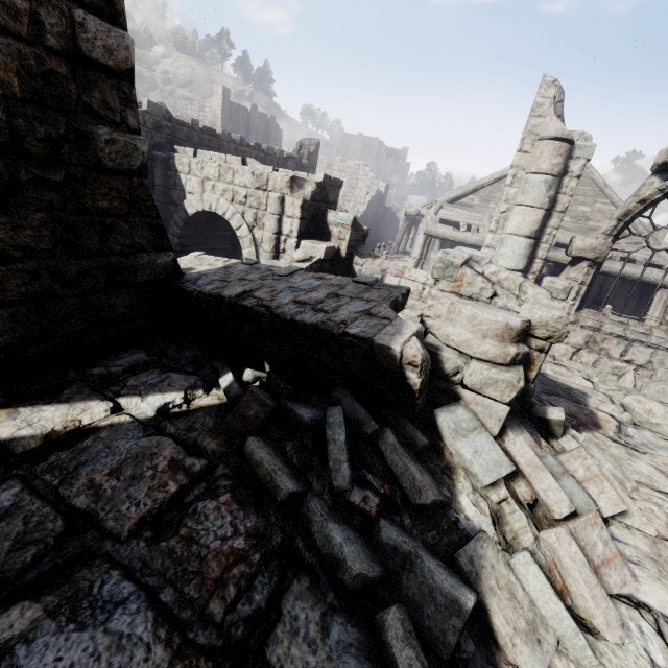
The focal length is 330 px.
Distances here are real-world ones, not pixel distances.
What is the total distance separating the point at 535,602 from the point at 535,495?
0.85 m

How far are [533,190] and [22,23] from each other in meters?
7.85

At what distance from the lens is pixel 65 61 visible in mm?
3184

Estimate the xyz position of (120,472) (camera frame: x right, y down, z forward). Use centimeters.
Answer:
(-178, 116, 279)

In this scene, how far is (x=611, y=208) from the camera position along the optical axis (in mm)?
13367

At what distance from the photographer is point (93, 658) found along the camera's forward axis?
173 centimetres

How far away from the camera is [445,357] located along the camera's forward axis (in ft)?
10.8

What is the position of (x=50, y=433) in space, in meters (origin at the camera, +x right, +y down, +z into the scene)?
(-2.57, 0.91, 3.03)

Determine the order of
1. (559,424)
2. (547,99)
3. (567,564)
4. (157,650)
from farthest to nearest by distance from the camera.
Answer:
(547,99)
(559,424)
(567,564)
(157,650)

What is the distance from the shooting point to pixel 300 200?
8.66 metres

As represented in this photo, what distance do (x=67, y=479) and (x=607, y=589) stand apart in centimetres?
435

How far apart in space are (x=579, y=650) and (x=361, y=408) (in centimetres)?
214

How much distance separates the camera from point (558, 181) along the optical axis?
676 cm

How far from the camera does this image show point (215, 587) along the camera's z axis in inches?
83.9

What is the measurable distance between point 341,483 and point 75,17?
4.87 m

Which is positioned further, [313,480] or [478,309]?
[478,309]

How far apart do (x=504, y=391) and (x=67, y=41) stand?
5.28m

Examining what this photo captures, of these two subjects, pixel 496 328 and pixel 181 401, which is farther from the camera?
pixel 181 401

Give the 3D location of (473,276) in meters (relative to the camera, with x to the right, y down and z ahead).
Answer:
(1.45, -0.60, 3.47)

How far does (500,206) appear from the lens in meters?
7.43

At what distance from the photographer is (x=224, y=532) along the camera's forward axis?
247 centimetres

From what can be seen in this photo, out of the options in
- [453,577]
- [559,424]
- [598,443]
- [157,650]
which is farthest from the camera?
[598,443]

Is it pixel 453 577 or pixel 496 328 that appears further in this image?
pixel 496 328
